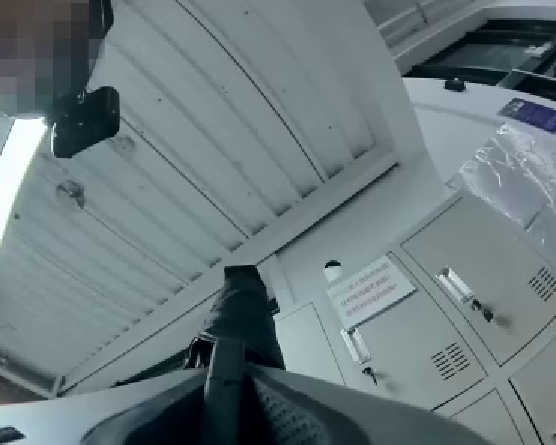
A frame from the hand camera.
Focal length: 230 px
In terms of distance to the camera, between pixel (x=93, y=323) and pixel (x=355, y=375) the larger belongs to pixel (x=93, y=323).
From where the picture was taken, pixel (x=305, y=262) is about one hundred fifty centimetres away.
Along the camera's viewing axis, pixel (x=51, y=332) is one hundred seventy-six centimetres out.
